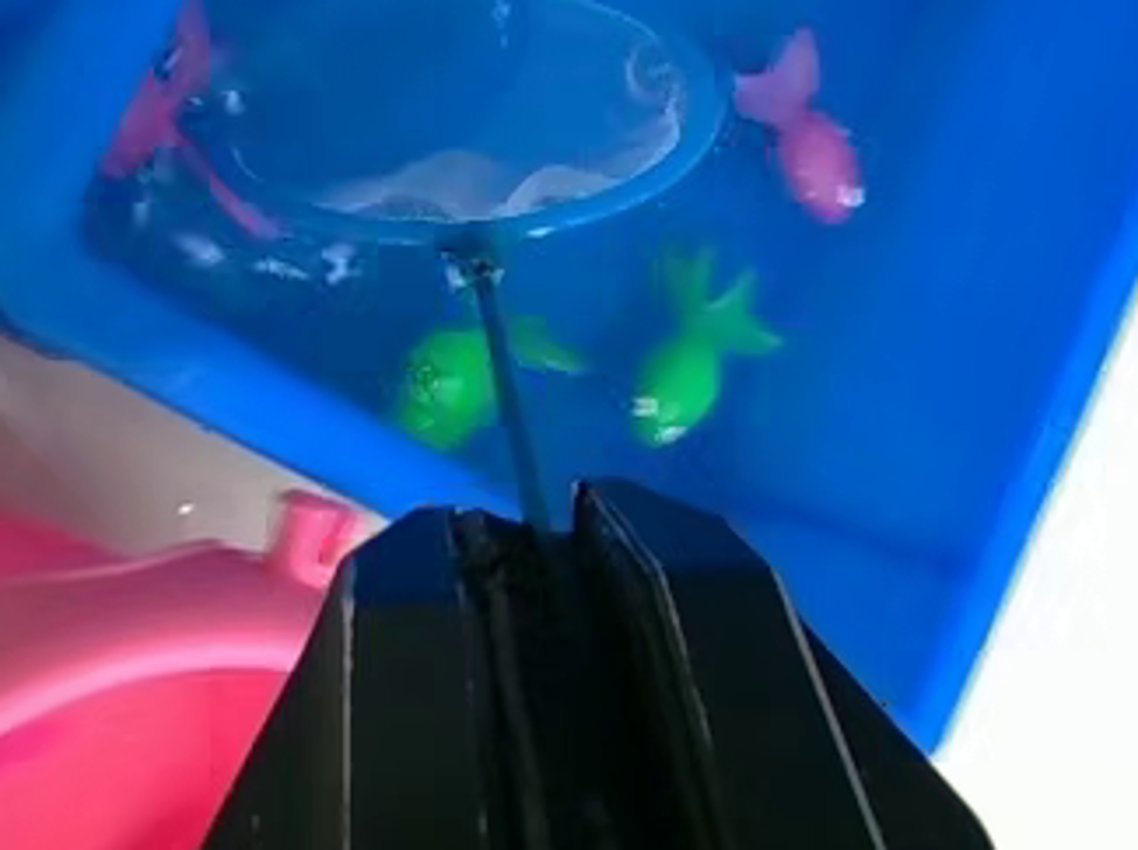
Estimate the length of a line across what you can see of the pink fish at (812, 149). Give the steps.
Physical size: about 3.2 cm
Opposite edges: (770, 65), (845, 215)
Size in the image = sqrt((845 - 770)^2 + (215 - 65)^2) = 168 px
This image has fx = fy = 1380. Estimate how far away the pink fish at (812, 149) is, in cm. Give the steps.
Depth = focal length * physical size / size in the image = 1380 * 3.2 / 168 = 26.3 cm
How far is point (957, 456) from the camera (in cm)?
23.4
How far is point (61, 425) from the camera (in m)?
0.206
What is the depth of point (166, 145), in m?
0.196
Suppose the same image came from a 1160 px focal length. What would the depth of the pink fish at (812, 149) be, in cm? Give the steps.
Depth = focal length * physical size / size in the image = 1160 * 3.2 / 168 = 22.1 cm
